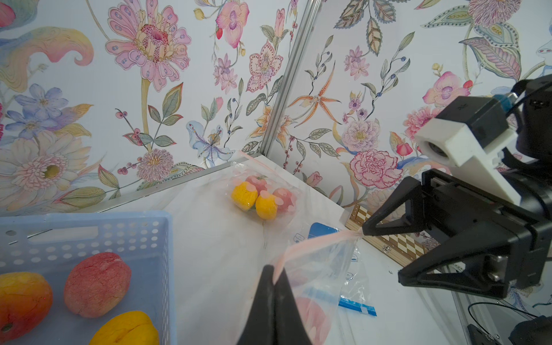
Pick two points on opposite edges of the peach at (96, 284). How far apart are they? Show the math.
Physical size ≈ 6.6 cm
Opposite edges: (77, 264), (115, 305)
Apparent size = sqrt((115 - 77)^2 + (305 - 264)^2) = 56 px
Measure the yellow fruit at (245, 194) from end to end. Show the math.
Physical size ≈ 6.0 cm
Opposite edges: (236, 204), (254, 186)
Apparent size = sqrt((254 - 236)^2 + (204 - 186)^2) = 25 px
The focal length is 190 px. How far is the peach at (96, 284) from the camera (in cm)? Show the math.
Depth = focal length * physical size / apparent size = 190 * 6.6 / 56 = 22.4 cm
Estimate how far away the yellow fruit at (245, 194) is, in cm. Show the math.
Depth = focal length * physical size / apparent size = 190 * 6.0 / 25 = 45.6 cm
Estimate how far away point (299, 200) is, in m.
0.627
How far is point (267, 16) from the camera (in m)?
0.552
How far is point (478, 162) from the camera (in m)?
0.142
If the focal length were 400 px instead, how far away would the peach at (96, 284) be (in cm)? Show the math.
Depth = focal length * physical size / apparent size = 400 * 6.6 / 56 = 47.1 cm
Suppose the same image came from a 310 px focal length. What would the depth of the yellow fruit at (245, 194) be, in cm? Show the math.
Depth = focal length * physical size / apparent size = 310 * 6.0 / 25 = 74.4 cm
